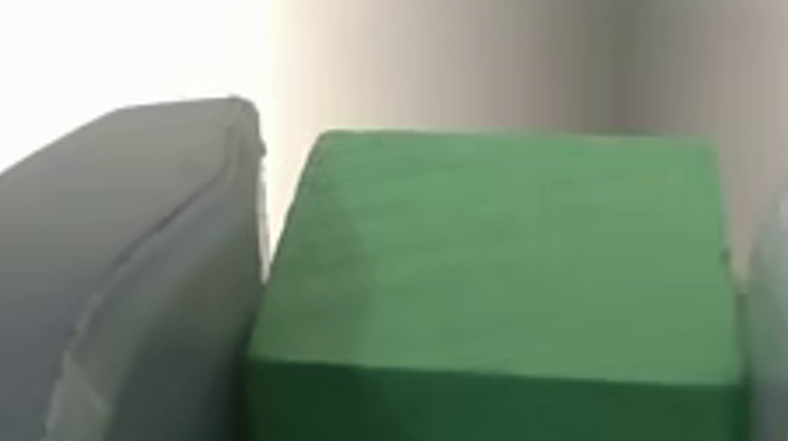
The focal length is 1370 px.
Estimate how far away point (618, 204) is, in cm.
11.9
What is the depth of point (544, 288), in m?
0.111
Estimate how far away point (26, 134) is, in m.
0.301
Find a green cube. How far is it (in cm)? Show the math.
Pixel: (499, 390)
Endpoints: (246, 393), (744, 393)
Size in pixels = 744 − 246 = 498 px
Actual size ≈ 3.7 cm
Distance = focal length × actual size ÷ size in pixels = 1370 × 3.7 ÷ 498 = 10.2 cm
